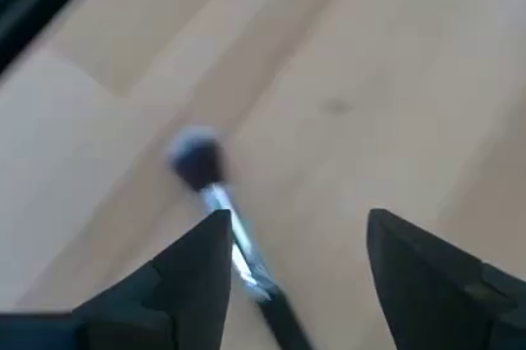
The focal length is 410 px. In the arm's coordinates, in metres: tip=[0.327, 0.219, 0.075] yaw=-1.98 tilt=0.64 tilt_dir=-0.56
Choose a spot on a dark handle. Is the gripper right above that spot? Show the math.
Dark handle: at (278, 315)
Where the gripper would land: (259, 253)
Offset right in the picture ≈ 0.008 m
Offset up in the picture ≈ -0.025 m
Picture right, in the arm's axes = (cos(yaw), sin(yaw)) = (cos(-1.98), sin(-1.98)) = (-0.398, -0.917)
Picture up, in the arm's axes = (-sin(yaw), cos(yaw)) = (0.917, -0.398)
Move = offset right × picture right + offset up × picture up = 0.008 × (-0.398, -0.917) + (-0.025) × (0.917, -0.398) = (-0.026, 0.003) m
Goal = tip + move = (0.327, 0.219) + (-0.026, 0.003) = (0.301, 0.222) m
Length of the move = √((-0.026)² + 0.003²) = 0.026 m
Lined up (within 0.02 m)? 0.026 ≥ 0.02, so no
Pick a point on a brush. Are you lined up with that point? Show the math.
Brush: at (194, 156)
Where the gripper would land: (259, 253)
Offset right in the picture ≈ -0.029 m
Offset up in the picture ≈ 0.042 m
Picture right, in the arm's axes = (cos(yaw), sin(yaw)) = (cos(-1.98), sin(-1.98)) = (-0.398, -0.917)
Picture up, in the arm's axes = (-sin(yaw), cos(yaw)) = (0.917, -0.398)
Move = offset right × picture right + offset up × picture up = -0.029 × (-0.398, -0.917) + 0.042 × (0.917, -0.398) = (0.050, 0.010) m
Goal = tip + move = (0.327, 0.219) + (0.050, 0.010) = (0.377, 0.229) m
Length of the move = √(0.050² + 0.010²) = 0.051 m
Lined up (within 0.02 m)? 0.051 ≥ 0.02, so no
